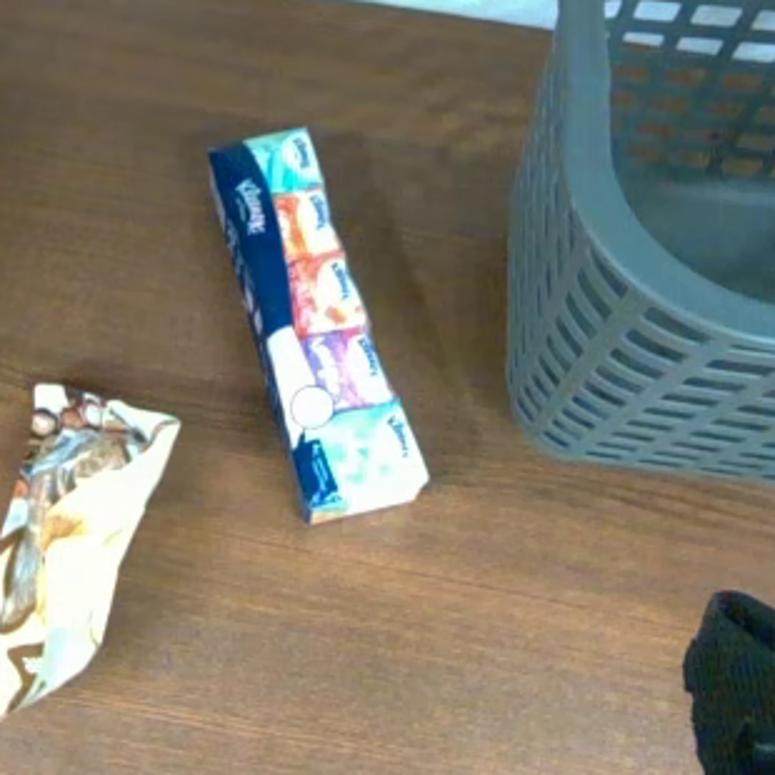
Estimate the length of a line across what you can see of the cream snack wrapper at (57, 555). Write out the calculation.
Actual size ≈ 18.2 cm
Edges: (3, 717), (109, 402)
Size in pixels = √((109 - 3)² + (717 - 402)²) = 332 px
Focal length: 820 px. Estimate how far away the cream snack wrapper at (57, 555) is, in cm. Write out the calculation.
Depth = focal length × actual size / size in pixels = 820 × 18.2 / 332 = 45.0 cm
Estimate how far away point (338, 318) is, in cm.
51.1
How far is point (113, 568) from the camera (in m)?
0.481
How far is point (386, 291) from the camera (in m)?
0.588
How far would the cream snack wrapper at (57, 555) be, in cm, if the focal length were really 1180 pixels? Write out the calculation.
Depth = focal length × actual size / size in pixels = 1180 × 18.2 / 332 = 64.7 cm
